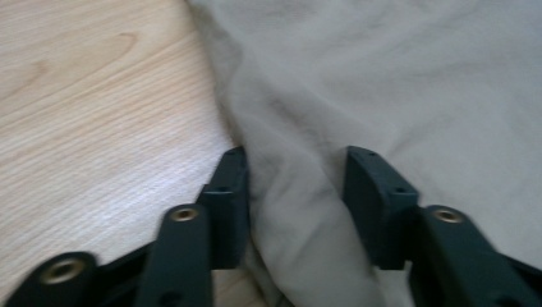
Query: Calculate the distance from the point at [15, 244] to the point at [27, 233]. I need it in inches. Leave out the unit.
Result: 0.2
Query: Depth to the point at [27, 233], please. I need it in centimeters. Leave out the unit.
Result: 10.0
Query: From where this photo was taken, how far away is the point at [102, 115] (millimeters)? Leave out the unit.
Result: 121
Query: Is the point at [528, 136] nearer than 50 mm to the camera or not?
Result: No.
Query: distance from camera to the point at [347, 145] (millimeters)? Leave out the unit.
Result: 104
